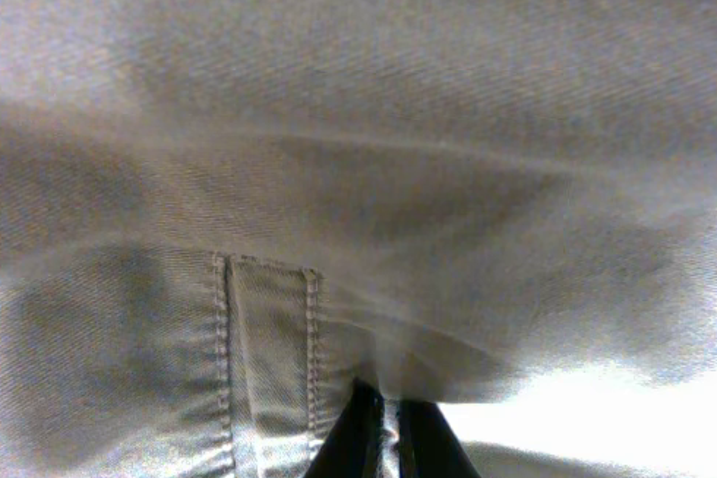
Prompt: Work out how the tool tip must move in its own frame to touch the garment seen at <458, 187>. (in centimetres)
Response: Right: 1.3 cm, up: 4.7 cm, back: 0.1 cm

